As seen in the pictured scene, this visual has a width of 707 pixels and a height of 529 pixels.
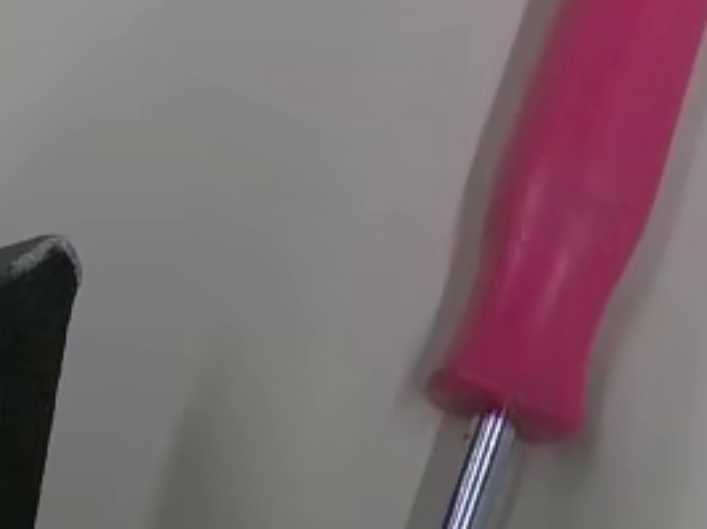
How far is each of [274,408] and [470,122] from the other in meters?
0.05

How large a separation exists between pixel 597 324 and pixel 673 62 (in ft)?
0.13

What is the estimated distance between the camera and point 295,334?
0.457ft

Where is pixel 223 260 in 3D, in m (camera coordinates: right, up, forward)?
(-0.018, 0.001, 0.141)

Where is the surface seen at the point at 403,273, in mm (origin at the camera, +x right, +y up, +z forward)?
(7, -1, 144)

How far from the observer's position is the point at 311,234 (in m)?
0.14

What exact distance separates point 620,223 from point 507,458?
3.5cm

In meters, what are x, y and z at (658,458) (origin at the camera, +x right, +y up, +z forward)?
(0.041, -0.026, 0.139)

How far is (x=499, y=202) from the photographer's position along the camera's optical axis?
14.1 centimetres

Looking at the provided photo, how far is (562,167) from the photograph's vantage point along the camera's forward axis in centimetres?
13.8

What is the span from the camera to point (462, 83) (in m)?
0.15

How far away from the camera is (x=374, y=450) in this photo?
0.14m

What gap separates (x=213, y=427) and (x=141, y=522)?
0.047ft

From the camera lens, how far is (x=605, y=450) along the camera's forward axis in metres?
0.14

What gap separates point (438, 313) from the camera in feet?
0.47

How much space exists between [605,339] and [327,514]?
0.148ft

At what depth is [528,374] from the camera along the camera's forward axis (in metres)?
0.13

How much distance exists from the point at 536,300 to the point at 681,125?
1.70 inches
